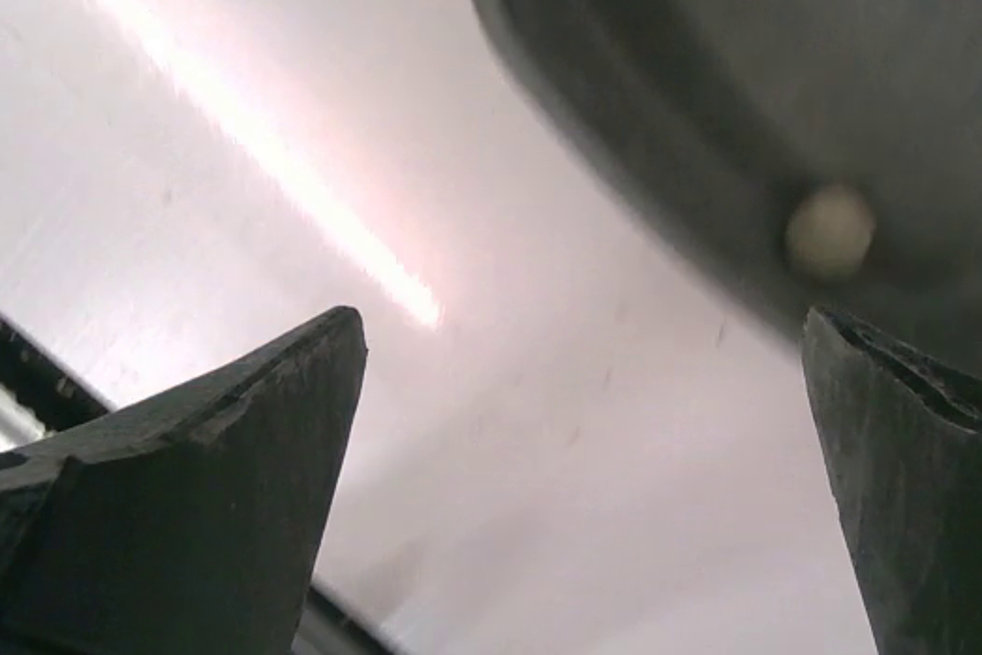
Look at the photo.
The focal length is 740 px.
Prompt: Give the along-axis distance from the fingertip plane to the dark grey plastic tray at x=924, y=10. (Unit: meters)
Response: about 0.140 meters

